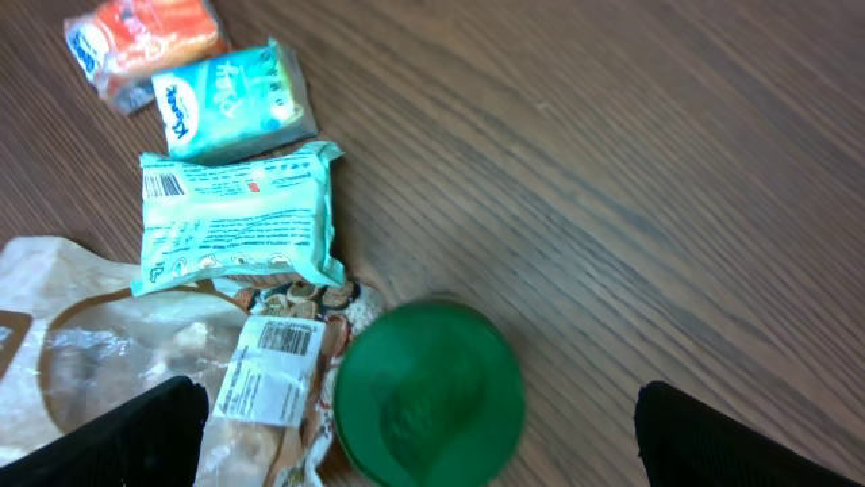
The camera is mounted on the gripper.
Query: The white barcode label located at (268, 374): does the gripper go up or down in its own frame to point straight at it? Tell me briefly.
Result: It's down.
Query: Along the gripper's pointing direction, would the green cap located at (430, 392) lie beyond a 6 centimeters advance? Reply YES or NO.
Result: NO
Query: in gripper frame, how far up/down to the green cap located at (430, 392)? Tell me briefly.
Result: It's 3.6 centimeters down.
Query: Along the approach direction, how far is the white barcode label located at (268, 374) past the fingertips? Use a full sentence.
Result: The axial distance from the jaws to the white barcode label located at (268, 374) is 8.6 centimeters.
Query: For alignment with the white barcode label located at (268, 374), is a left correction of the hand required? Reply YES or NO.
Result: YES
